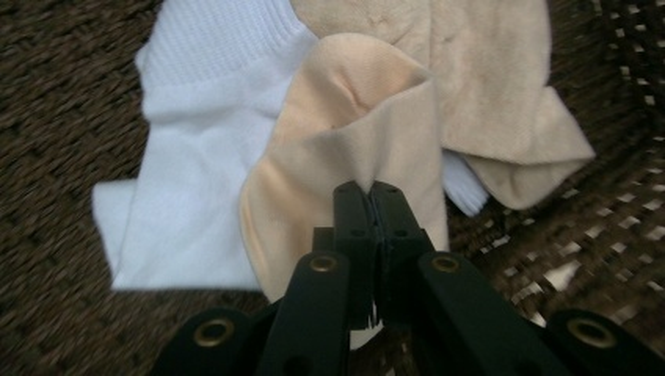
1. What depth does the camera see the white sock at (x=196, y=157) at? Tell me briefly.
6 inches.
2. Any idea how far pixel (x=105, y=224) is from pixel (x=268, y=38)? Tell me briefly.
They're about 4 inches apart.
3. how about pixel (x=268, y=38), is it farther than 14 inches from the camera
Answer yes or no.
No
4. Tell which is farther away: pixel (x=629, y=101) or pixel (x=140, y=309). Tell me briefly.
Pixel (x=629, y=101).
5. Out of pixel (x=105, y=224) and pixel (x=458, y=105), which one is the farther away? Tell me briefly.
Pixel (x=458, y=105), it's more distant.
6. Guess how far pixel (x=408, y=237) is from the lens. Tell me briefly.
I'd say 3 inches.
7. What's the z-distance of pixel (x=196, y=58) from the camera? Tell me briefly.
Roughly 5 inches from the viewpoint.
